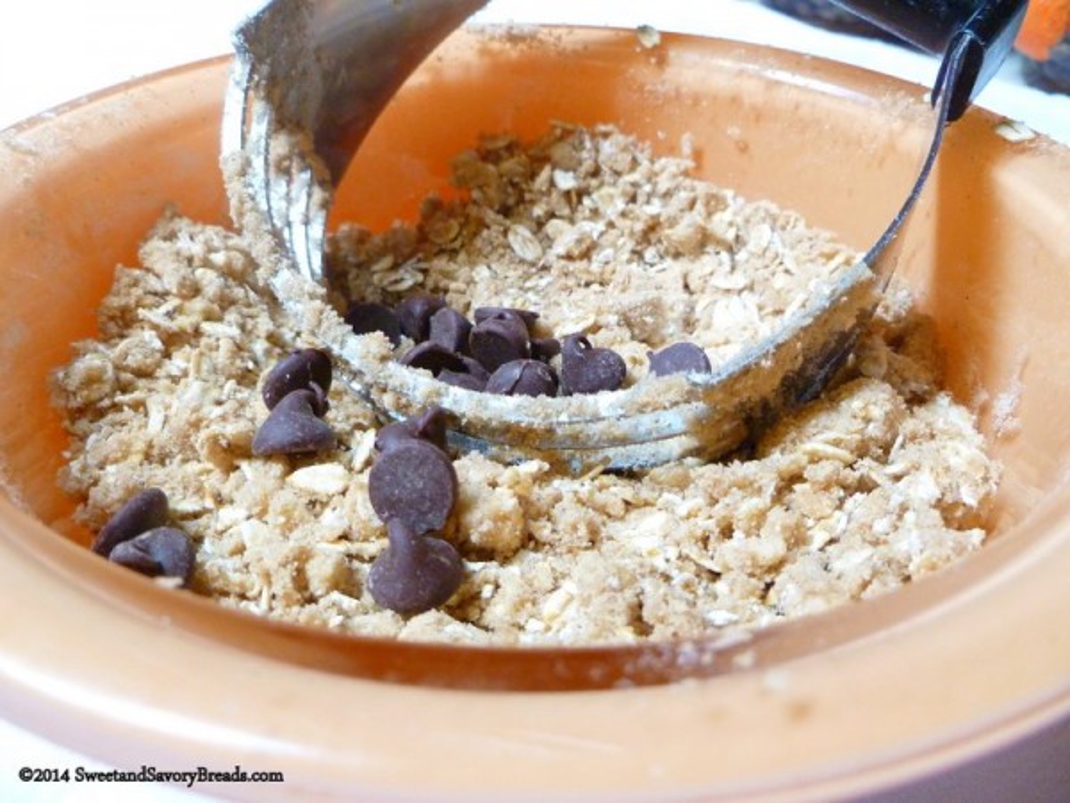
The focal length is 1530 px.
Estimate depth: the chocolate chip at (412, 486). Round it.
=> 0.18 m
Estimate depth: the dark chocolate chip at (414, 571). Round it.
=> 0.17 m
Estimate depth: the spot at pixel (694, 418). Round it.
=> 0.20 m
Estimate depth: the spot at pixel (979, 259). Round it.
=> 0.21 m
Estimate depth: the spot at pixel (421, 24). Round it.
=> 0.24 m
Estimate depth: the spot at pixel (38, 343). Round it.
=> 0.20 m
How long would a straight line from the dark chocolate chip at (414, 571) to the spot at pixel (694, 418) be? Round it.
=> 0.05 m
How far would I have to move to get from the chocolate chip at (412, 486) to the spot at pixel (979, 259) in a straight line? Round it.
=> 0.09 m
